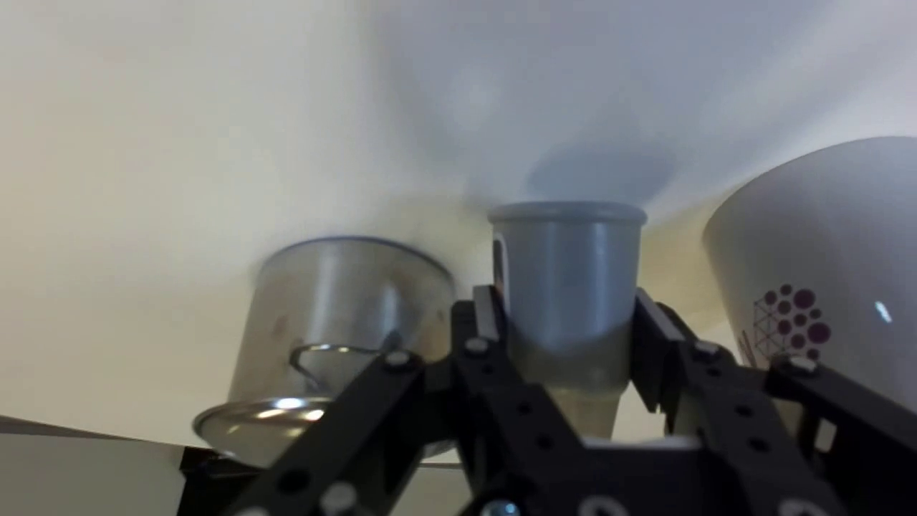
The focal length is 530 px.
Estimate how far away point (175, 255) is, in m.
0.218
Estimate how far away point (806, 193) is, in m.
0.164
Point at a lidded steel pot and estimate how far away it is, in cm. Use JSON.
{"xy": [336, 308], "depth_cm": 18.8}
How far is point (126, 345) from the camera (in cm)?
29.4
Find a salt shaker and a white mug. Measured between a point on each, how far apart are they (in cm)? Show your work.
Salt shaker: at (574, 279), depth ≈ 14.1 cm
White mug: at (824, 264), depth ≈ 15.1 cm
Offset in the image plane ≈ 7.4 cm
Depth offset = 15.1 - 14.1 = 1.0 cm
Distance = √(offset in the image plane² + depth offset²) = √(7.4² + 1.0²) = 7.5 cm
